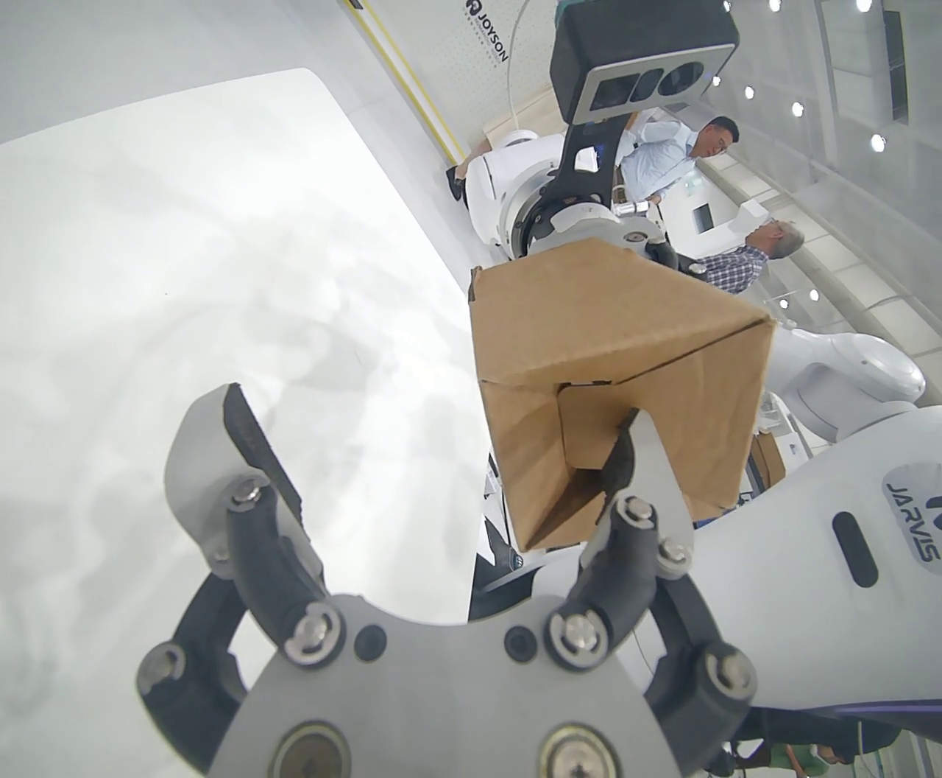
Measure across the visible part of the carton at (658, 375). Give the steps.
True span ≈ 8.0 cm
Edges: (485, 410), (769, 353)
Span in pixels = √((769 - 485)² + (410 - 353)²) = 290 px
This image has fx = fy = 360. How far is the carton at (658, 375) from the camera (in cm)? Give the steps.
Depth = focal length × true span / span in pixels = 360 × 8.0 / 290 = 9.9 cm
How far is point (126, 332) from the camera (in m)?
0.229
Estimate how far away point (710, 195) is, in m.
4.772
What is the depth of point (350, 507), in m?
0.344
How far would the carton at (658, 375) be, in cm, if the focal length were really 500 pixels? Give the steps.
Depth = focal length × true span / span in pixels = 500 × 8.0 / 290 = 13.8 cm
